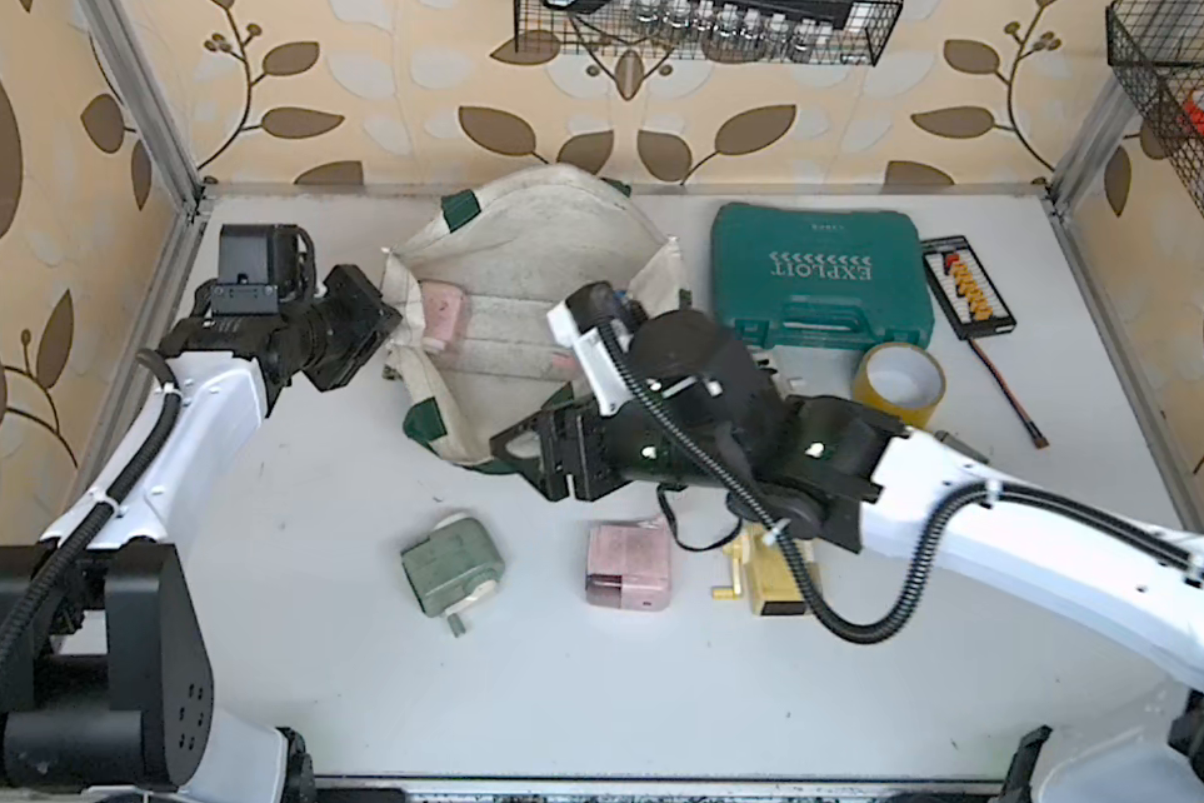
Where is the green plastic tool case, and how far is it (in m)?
(793, 278), 1.067 m
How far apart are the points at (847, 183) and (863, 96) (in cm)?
14.5
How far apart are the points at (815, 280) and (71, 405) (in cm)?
82.8
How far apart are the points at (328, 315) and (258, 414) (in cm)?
15.9
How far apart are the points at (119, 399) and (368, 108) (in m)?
0.457
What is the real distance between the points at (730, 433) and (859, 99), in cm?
72.6
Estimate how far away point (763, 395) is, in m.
0.565
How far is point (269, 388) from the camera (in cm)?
62.4
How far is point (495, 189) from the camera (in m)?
0.891
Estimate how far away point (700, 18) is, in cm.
89.3
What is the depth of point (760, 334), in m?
1.035
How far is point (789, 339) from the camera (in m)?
1.032
